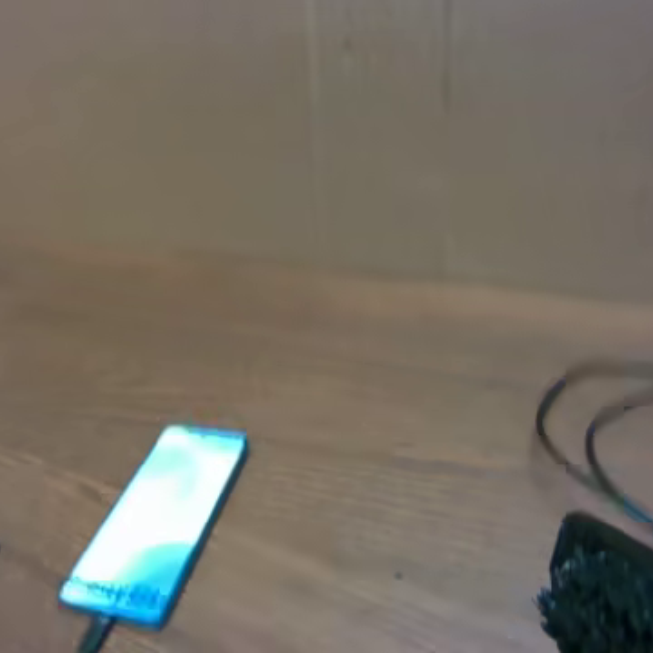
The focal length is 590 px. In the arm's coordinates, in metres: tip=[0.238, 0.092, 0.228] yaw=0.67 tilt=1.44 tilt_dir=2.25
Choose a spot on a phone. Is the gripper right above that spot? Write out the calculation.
Phone: at (127, 577)
Where the gripper would land: below the image
Offset right in the image ≈ -0.117 m
Offset up in the image ≈ 0.164 m
Image right, in the arm's axes = (cos(yaw), sin(yaw)) = (cos(0.67), sin(0.67)) = (0.784, 0.621)
Image up, in the arm's axes = (-sin(yaw), cos(yaw)) = (-0.621, 0.784)
Move = offset right × image right + offset up × image up = -0.117 × (0.784, 0.621) + 0.164 × (-0.621, 0.784) = (-0.194, 0.056) m
Target = tip + move = (0.238, 0.092) + (-0.194, 0.056) = (0.044, 0.148) m
Distance to move = √((-0.194)² + 0.056²) = 0.202 m
Lined up (within 0.02 m)? 0.202 ≥ 0.02, so no
